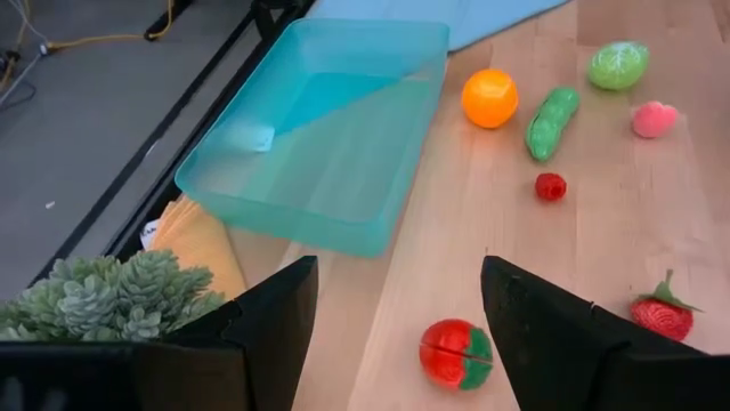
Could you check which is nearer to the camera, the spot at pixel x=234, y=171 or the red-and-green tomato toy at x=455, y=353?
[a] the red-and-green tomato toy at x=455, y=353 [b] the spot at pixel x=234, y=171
a
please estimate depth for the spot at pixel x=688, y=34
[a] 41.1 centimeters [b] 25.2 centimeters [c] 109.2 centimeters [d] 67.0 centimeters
a
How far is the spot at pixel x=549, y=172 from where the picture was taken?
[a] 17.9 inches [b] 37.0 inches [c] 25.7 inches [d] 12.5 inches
d
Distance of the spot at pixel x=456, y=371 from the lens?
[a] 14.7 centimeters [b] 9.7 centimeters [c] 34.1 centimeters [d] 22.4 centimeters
d
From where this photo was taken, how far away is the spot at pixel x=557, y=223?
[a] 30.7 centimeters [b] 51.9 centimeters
a
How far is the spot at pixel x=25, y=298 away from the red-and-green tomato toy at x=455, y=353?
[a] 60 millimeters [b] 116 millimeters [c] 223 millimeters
c
